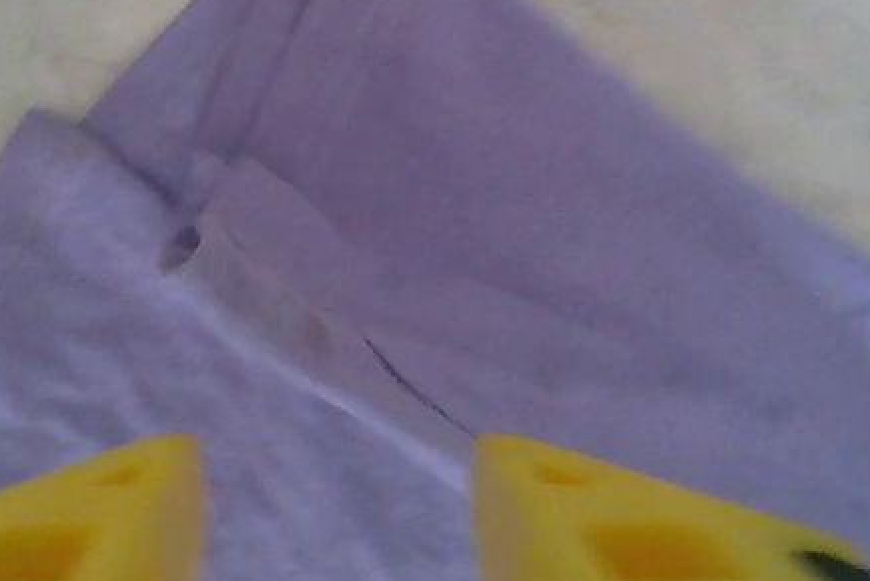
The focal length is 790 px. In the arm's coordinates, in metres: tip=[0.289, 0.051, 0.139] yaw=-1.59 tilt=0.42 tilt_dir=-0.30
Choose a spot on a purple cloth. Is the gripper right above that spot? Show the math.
Purple cloth: at (366, 226)
Going straight down, the gripper lands at: (277, 287)
Offset right in the picture ≈ 0.025 m
Offset up in the picture ≈ 0.016 m
Picture right, in the arm's axes = (cos(yaw), sin(yaw)) = (cos(-1.59), sin(-1.59)) = (-0.019, -1.000)
Picture up, in the arm's axes = (-sin(yaw), cos(yaw)) = (1.000, -0.019)
Move = offset right · picture right + offset up · picture up = 0.025 · (-0.019, -1.000) + 0.016 · (1.000, -0.019) = (0.016, -0.025) m
Goal = tip + move = (0.289, 0.051) + (0.016, -0.025) = (0.305, 0.026) m
Length of the move = √(0.016² + (-0.025)²) = 0.030 m
Lined up (within 0.02 m)? 0.030 ≥ 0.02, so no
